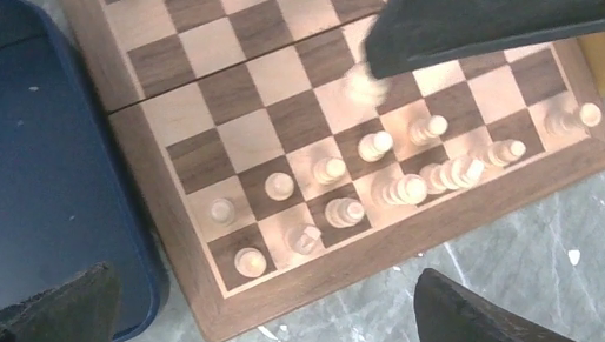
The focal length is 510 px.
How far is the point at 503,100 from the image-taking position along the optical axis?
0.324 meters

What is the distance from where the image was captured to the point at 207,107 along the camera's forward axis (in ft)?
0.965

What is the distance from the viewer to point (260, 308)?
28.5 cm

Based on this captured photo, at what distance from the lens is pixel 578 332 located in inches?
13.36

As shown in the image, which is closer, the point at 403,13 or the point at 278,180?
the point at 403,13

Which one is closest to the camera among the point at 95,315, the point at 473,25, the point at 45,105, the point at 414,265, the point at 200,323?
the point at 95,315

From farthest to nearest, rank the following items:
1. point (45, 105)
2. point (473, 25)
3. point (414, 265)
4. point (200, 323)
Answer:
1. point (414, 265)
2. point (45, 105)
3. point (200, 323)
4. point (473, 25)

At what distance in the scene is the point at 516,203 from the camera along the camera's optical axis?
318 millimetres

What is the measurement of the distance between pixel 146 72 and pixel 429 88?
168 millimetres

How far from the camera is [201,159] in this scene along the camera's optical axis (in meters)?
0.290

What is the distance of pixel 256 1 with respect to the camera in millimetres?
307

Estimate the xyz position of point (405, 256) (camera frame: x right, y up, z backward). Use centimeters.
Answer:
(6.2, -5.2, -30.3)

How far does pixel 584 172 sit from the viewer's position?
0.328m

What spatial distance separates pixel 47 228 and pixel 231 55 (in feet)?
0.487

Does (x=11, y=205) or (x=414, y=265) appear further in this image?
(x=414, y=265)

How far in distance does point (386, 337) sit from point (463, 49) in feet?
0.720

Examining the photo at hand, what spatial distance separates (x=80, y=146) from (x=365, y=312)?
0.203 metres

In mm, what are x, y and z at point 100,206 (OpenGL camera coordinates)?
(-121, -21, -299)

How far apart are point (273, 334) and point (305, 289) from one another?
0.042m

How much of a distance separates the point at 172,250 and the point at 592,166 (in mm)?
267

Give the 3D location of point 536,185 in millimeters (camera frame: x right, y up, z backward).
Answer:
(146, -9, -321)

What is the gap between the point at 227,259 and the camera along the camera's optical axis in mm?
285

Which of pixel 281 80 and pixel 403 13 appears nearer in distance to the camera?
pixel 403 13
